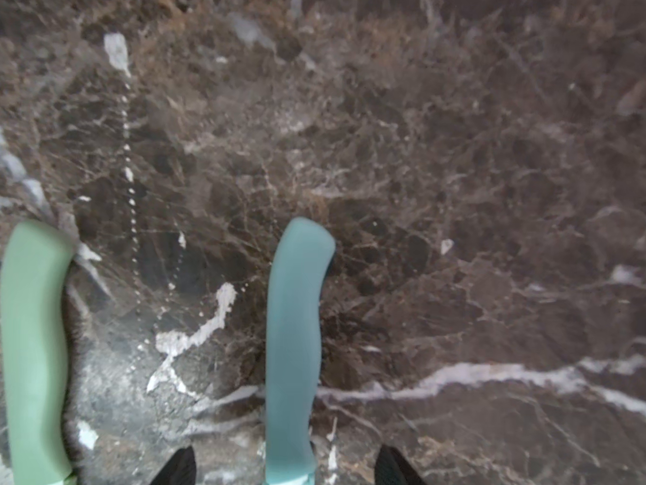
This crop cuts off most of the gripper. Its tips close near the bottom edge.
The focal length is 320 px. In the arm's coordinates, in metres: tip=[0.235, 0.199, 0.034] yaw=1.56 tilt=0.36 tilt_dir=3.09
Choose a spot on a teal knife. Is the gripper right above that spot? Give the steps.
Teal knife: at (294, 335)
Spot straight below the gripper: (284, 431)
Offset right in the picture ~ 0.003 m
Offset up in the picture ~ 0.033 m
Picture right, in the arm's axes = (cos(yaw), sin(yaw)) = (cos(1.56), sin(1.56)) = (0.011, 1.000)
Picture up, in the arm's axes = (-sin(yaw), cos(yaw)) = (-1.000, 0.011)
Move = offset right * picture right + offset up * picture up = 0.003 * (0.011, 1.000) + 0.033 * (-1.000, 0.011) = (-0.033, 0.003) m
Target = tip + move = (0.235, 0.199) + (-0.033, 0.003) = (0.202, 0.202) m
Distance to move = sqrt((-0.033)**2 + 0.003**2) = 0.033 m
Lined up (within 0.02 m)? 0.033 >= 0.02, so no
